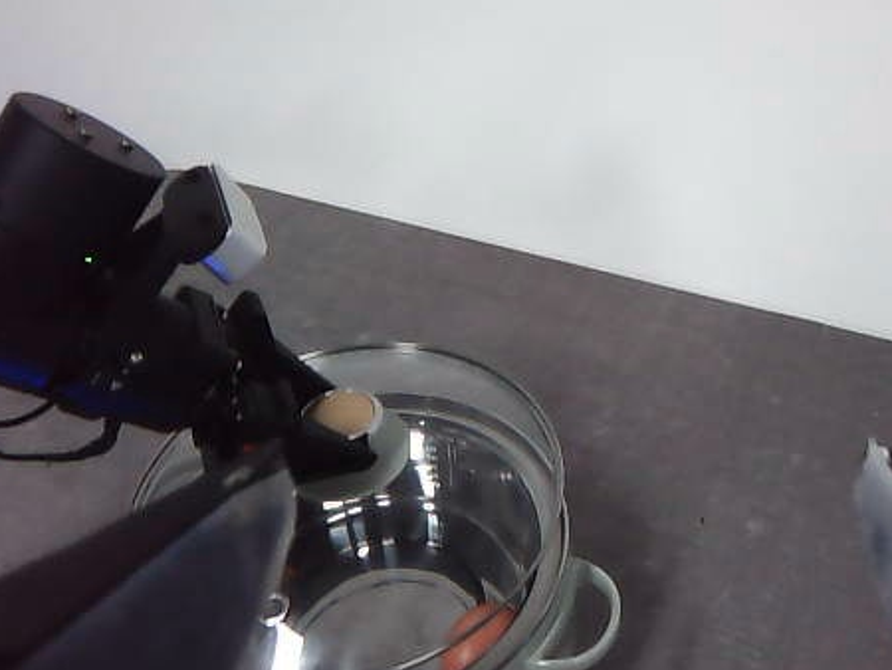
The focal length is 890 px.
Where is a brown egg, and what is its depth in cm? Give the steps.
Position in the image: (496, 631)
Opposite edges: (440, 667), (500, 607)
Size in the image = √((500 - 440)² + (667 - 607)²) = 85 px
Actual size ≈ 4.8 cm
Depth = focal length · actual size / size in the image = 890 · 4.8 / 85 = 50.3 cm
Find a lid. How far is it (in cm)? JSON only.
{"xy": [417, 581], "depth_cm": 61.1}
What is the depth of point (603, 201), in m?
0.93
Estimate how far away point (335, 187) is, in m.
1.05
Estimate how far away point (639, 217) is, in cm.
92.1
